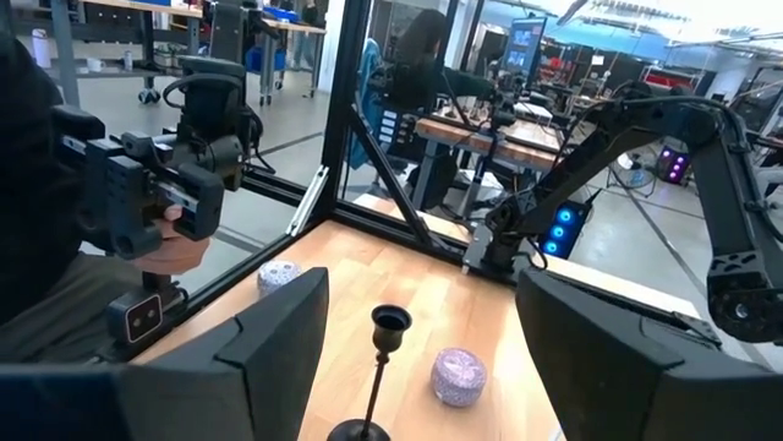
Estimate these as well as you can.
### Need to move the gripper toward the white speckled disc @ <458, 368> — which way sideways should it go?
right

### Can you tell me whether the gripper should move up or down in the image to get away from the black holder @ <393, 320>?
up

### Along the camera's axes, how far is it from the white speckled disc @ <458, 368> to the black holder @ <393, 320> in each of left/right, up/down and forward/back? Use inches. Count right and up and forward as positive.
-3.0, +3.6, -5.6

